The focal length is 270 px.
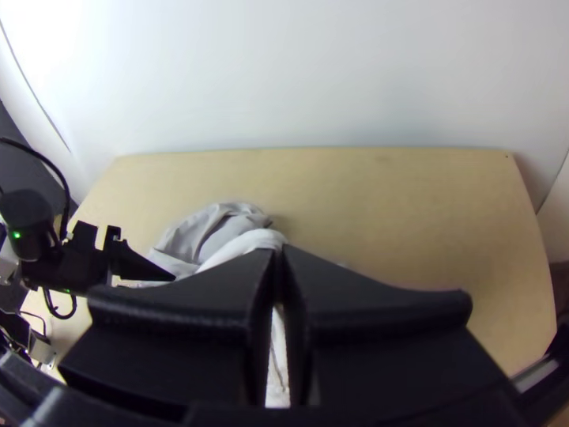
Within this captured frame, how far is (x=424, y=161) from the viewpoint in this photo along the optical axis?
493mm

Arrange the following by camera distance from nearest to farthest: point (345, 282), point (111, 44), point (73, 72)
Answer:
point (345, 282) < point (111, 44) < point (73, 72)

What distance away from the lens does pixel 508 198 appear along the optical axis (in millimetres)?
380

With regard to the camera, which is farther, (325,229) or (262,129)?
(262,129)

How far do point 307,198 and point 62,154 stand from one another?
4.187 ft

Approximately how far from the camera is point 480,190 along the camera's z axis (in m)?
0.410

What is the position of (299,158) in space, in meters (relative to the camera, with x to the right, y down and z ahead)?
(0.033, -0.121, 0.593)

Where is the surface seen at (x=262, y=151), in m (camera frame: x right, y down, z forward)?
(-0.053, -0.150, 0.647)

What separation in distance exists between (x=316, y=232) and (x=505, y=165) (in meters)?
0.426

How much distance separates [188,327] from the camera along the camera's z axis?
0.039 metres

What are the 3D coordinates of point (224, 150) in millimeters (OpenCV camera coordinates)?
(-161, -165, 697)

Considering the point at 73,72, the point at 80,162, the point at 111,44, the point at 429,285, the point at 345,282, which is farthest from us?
the point at 80,162

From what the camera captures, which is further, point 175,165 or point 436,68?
point 175,165

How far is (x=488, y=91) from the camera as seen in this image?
40.4 cm

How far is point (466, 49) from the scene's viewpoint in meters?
0.359

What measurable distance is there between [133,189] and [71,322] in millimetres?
416

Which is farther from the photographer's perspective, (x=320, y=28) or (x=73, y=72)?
(x=73, y=72)

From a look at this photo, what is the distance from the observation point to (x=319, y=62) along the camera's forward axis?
0.472 metres

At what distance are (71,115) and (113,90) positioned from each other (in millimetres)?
340

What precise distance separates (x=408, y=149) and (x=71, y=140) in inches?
49.57

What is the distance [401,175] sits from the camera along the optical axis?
19.22 inches

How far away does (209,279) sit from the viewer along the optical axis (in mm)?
63

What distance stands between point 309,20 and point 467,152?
421 mm
